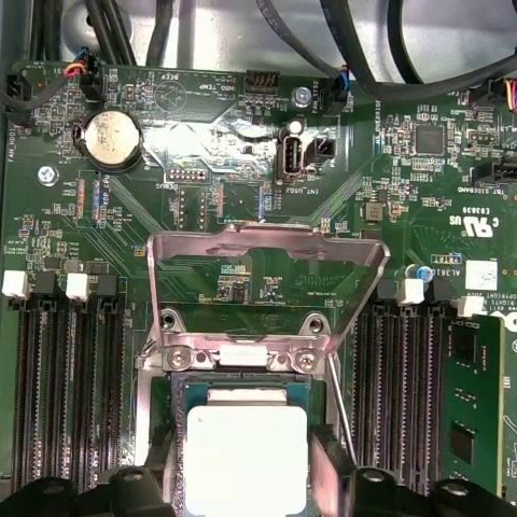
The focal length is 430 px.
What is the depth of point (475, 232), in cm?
16.8
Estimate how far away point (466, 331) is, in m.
0.15
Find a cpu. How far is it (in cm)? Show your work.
Location: (242, 453)
Endpoints: (182, 444), (308, 446)
Size in pixels = sqrt((308 - 182)^2 + (446 - 444)^2) = 126 px
Real size ≈ 4.4 cm
Distance from the camera = focal length * real size / size in pixels = 430 * 4.4 / 126 = 15.0 cm
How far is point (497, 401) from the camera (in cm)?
13.3
